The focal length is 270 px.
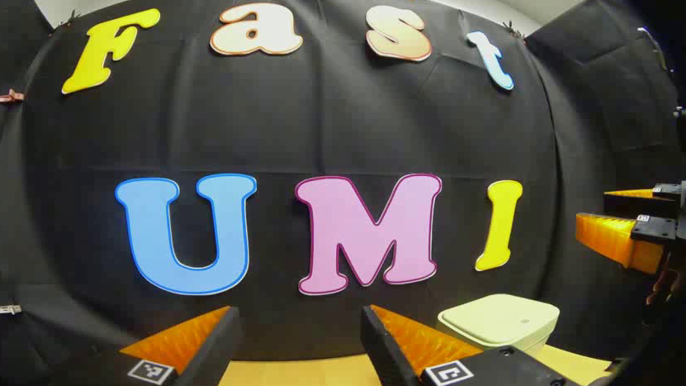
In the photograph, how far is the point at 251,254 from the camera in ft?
1.67

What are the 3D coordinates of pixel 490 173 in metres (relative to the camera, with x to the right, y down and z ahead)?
(0.407, -0.060, 0.643)

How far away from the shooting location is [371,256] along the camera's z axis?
572mm

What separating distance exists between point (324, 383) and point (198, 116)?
77.5cm

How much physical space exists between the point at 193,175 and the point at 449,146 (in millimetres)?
588

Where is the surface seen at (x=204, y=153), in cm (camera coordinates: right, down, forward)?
(-27.8, -9.3, 47.7)

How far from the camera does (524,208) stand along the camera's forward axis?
686mm

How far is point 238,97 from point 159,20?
1.315ft

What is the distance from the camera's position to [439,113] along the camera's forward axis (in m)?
0.60

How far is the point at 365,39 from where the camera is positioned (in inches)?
22.52

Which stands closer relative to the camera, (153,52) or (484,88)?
(153,52)

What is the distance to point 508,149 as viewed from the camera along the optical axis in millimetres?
661

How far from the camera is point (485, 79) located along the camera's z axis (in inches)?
25.72

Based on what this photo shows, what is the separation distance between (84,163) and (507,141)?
1.12 meters

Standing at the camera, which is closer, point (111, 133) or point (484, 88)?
point (111, 133)

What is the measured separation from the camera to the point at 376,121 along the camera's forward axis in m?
0.57

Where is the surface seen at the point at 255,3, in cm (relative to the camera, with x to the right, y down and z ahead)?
(-20.2, -57.3, 50.2)

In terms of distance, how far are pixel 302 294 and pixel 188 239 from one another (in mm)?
284

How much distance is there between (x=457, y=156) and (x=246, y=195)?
506 mm

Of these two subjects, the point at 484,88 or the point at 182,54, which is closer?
the point at 182,54

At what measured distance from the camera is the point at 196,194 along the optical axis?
471 millimetres
